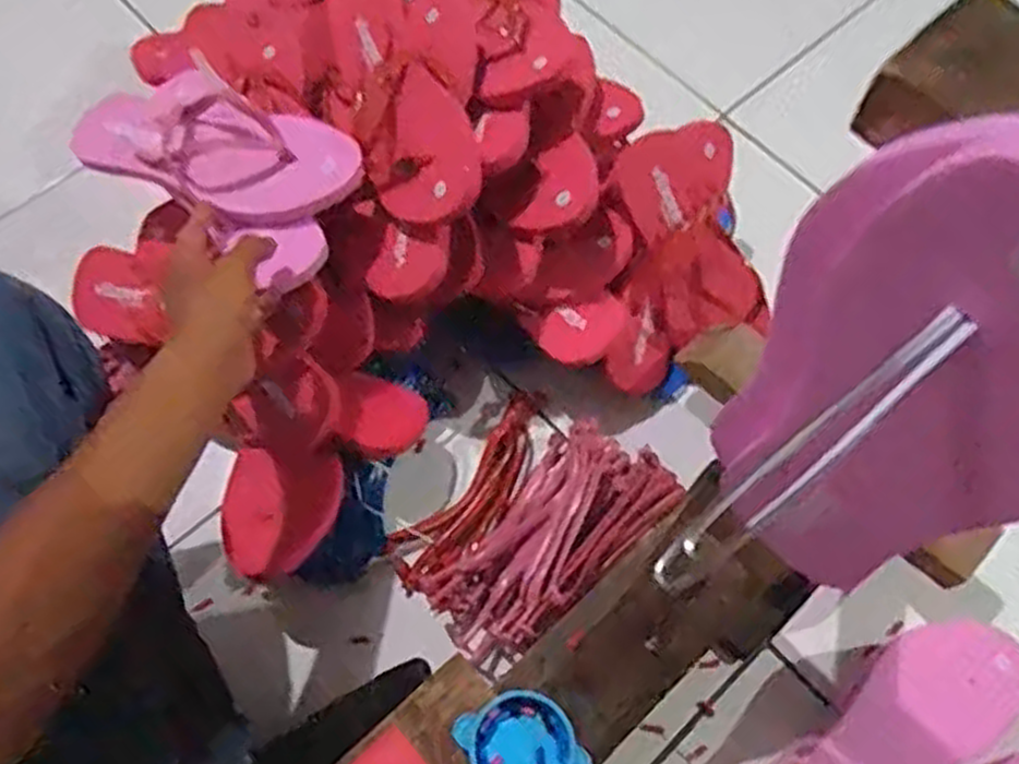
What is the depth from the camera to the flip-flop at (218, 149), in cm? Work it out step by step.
Edge pixels: (104, 99), (352, 193)
True span across the view ≈ 20.3 cm
Span in the image = sqrt((352 - 104)^2 + (193 - 99)^2) = 265 px
Focal length ≈ 850 px
Depth = focal length * true span / span in the image = 850 * 20.3 / 265 = 65.1 cm
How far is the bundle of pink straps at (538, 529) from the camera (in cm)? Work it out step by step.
Edge pixels: (451, 639), (651, 450)
True span across the view ≈ 23.6 cm
Span in the image = sqrt((651 - 451)^2 + (639 - 450)^2) = 275 px
Depth = focal length * true span / span in the image = 850 * 23.6 / 275 = 72.9 cm
